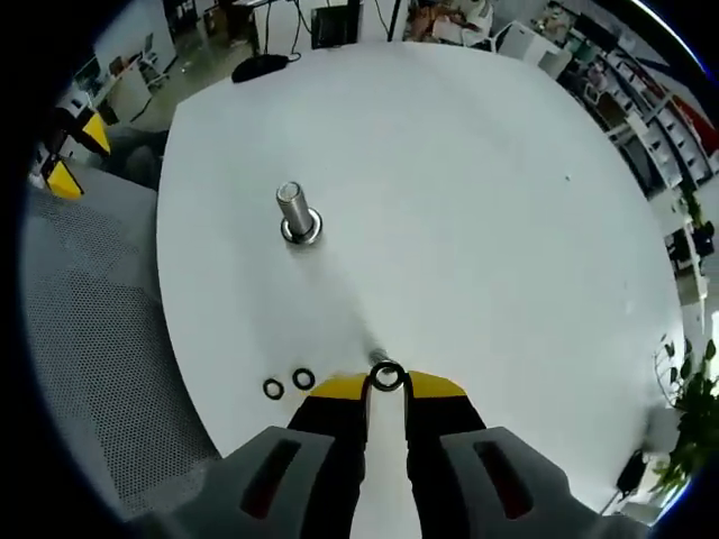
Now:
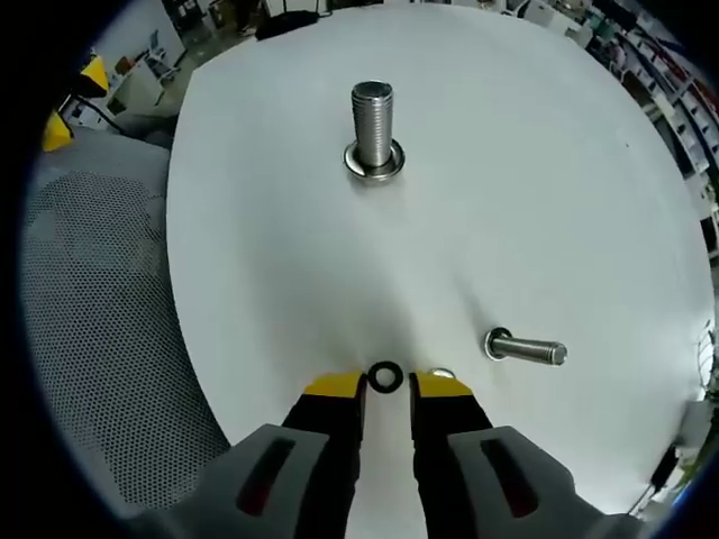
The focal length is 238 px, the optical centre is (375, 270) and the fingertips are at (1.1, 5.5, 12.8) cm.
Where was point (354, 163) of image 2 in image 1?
[287, 230]
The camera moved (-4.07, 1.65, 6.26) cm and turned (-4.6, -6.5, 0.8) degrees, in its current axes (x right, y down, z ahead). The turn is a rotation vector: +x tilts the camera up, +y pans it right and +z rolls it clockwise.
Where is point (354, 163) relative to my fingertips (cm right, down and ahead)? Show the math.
In image 1: (287, 230)
Lens distortion: too large to triangulate
Depth by eye ~ 13.4 cm
Right of the camera ~ -1.3 cm
Down from the camera ~ -6.5 cm
Offset = (right, down, depth) - fingertips = (-1.3, -6.5, 13.4) - (1.1, 5.5, 12.8) = (-2.4, -12.0, 0.6) cm
Between the fingers? no
